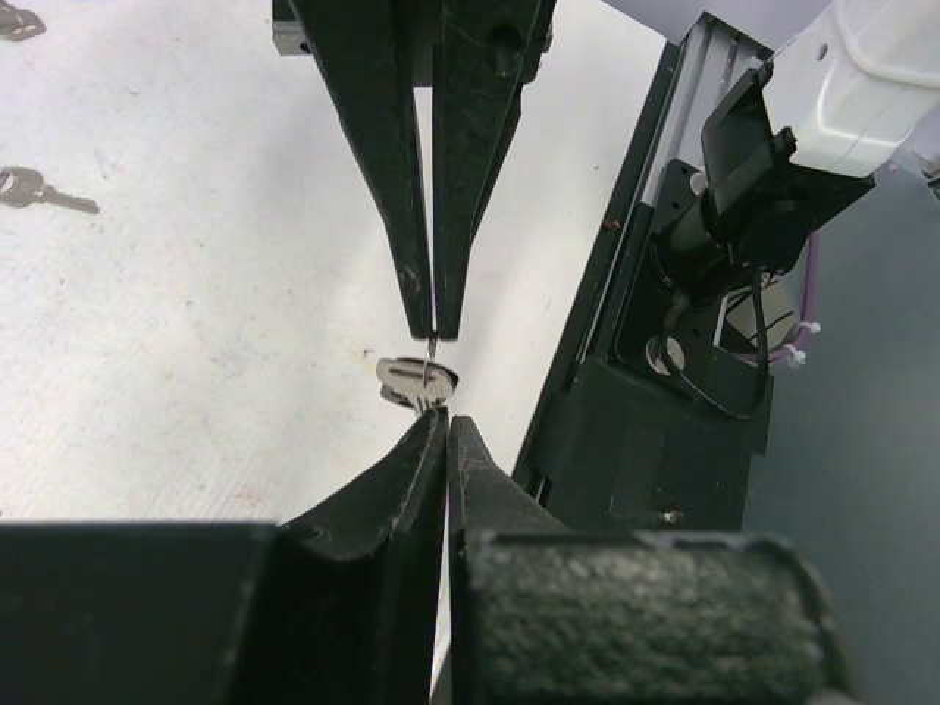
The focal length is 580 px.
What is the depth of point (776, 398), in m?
0.41
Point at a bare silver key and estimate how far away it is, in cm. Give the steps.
Position in the image: (403, 375)
Edge pixels: (378, 365), (445, 399)
Apparent size = sqrt((445 - 378)**2 + (399 - 365)**2) = 75 px
Actual size ~ 2.4 cm
Distance = focal length * actual size / apparent size = 580 * 2.4 / 75 = 18.6 cm
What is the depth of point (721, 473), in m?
0.38
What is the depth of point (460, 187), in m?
0.14
